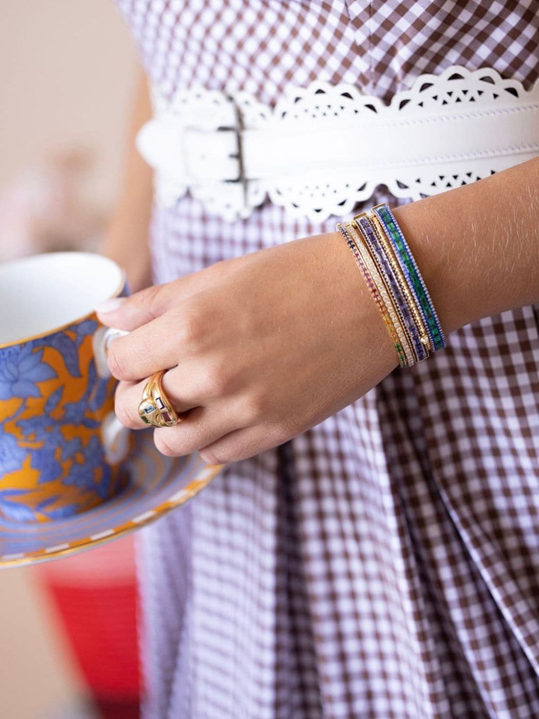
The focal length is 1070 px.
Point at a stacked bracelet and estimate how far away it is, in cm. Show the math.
Position in the image: (394, 284)
Opposite edges: (364, 213), (426, 357)
Span in pixels = sqrt((426 - 364)^2 + (357 - 213)^2) = 157 px
Physical span ≈ 5.7 cm
Distance = focal length * physical span / span in pixels = 1070 * 5.7 / 157 = 38.8 cm
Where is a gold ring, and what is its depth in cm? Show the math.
Position in the image: (157, 404)
Opposite edges: (151, 376), (163, 426)
Span in pixels = sqrt((163 - 151)^2 + (426 - 376)^2) = 51 px
Physical span ≈ 1.9 cm
Distance = focal length * physical span / span in pixels = 1070 * 1.9 / 51 = 39.9 cm
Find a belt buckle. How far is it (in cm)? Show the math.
Position in the image: (239, 146)
Opposite edges: (230, 97), (244, 197)
Span in pixels = sqrt((244 - 230)^2 + (197 - 97)^2) = 101 px
Physical span ≈ 4.5 cm
Distance = focal length * physical span / span in pixels = 1070 * 4.5 / 101 = 47.7 cm
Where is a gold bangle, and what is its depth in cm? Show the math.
Position in the image: (385, 296)
Opposite edges: (350, 223), (413, 364)
Span in pixels = sqrt((413 - 350)^2 + (364 - 223)^2) = 154 px
Physical span ≈ 5.6 cm
Distance = focal length * physical span / span in pixels = 1070 * 5.6 / 154 = 38.9 cm
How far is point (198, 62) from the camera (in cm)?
48.1
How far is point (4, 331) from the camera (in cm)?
51.8
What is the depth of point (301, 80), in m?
0.450
